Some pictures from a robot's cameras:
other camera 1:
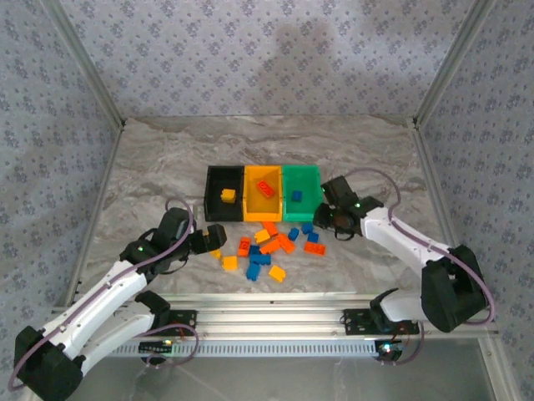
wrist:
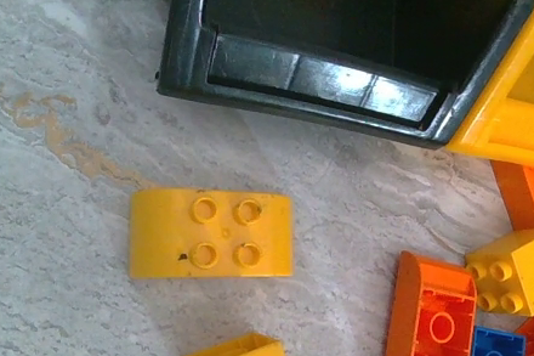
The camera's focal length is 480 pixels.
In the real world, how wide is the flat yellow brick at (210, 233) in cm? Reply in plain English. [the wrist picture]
3.1 cm, roughly.
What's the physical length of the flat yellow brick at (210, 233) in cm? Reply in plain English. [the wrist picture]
around 6.0 cm
